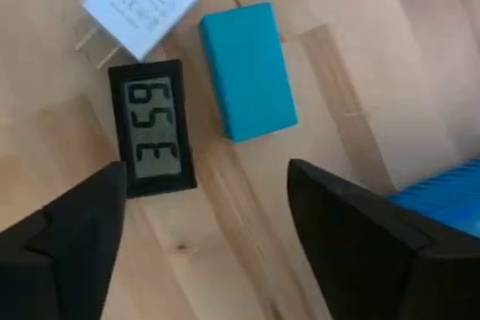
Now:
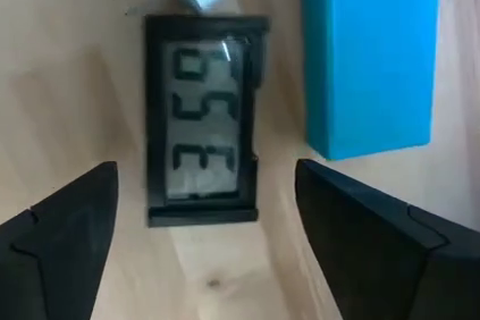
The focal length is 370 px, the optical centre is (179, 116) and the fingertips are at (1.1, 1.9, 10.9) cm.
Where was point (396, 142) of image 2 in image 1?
[276, 125]
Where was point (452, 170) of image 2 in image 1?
[328, 142]
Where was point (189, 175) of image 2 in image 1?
[149, 163]
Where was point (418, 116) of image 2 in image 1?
[284, 107]
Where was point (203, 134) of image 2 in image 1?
[154, 135]
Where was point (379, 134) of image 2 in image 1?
[263, 121]
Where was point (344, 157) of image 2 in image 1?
[244, 138]
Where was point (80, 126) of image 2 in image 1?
[76, 142]
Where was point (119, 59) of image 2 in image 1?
[97, 97]
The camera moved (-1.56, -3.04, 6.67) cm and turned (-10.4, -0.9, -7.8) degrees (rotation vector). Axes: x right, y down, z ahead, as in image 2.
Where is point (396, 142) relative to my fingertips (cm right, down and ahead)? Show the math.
Match in image 1: (276, 125)
Lens distortion: small
Without the rotation = (276, 125) rotated by (10.4, 0.9, 7.8) degrees = (286, 71)
Parallax in x = 286 − 396 = -110 px
Pixels from centre = 286 − 179 = 107 px
Depth = (focal length × move right − pixels from centre × move ahead) ÷ parallax = (370 × (-1.56) − 107 × 6.67) ÷ (-110) = (-577.2 − 713.69) ÷ (-110) = -1290.89 ÷ (-110) = 11.7 cm
Right of the camera = (x − centre x) × depth ÷ focal length = (396 − 179) × 11.7 ÷ 370 = 6.9 cm
Down from the camera = (y − centre y) × depth ÷ focal length = (142 − 116) × 11.7 ÷ 370 = 0.8 cm
From the fingertips = (right, down, depth) − fingertips = (6.9, 0.8, 11.7) − (1.1, 1.9, 10.9) = (5.8, -1.1, 0.8) cm
Between the fingers? no
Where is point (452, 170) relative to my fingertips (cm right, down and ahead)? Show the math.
Match in image 1: (328, 142)
Lens distortion: small
Without the rotation = (328, 142) rotated by (10.4, 0.9, 7.8) degrees = (334, 95)
Parallax in x = 334 − 452 = -118 px
Pixels from centre = 334 − 179 = 155 px
Depth = (focal length × move right − pixels from centre × move ahead) ÷ parallax = (370 × (-1.56) − 155 × 6.67) ÷ (-118) = (-577.2 − 1033.85) ÷ (-118) = -1611.05 ÷ (-118) = 13.7 cm
Right of the camera ≈ 10.3 cm
Down from the camera ≈ 2.0 cm
From the fingertips = (right, down, depth) − fingertips = (10.3, 2.0, 13.7) − (1.1, 1.9, 10.9) = (9.2, 0.1, 2.8) cm
Between the fingers? no
